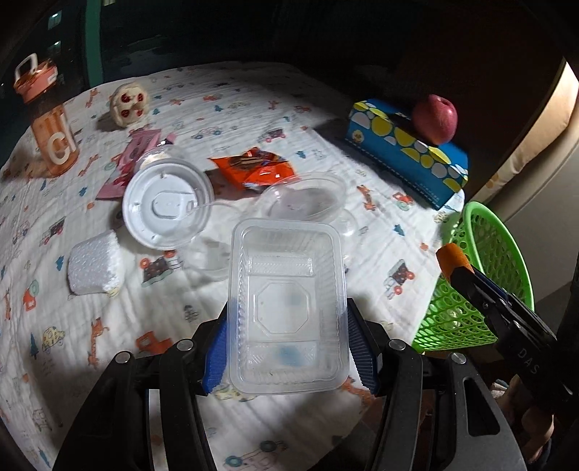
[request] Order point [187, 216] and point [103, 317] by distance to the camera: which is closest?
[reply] Point [103, 317].
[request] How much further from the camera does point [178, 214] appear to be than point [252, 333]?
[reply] 95 mm.
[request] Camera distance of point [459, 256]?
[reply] 138 mm.
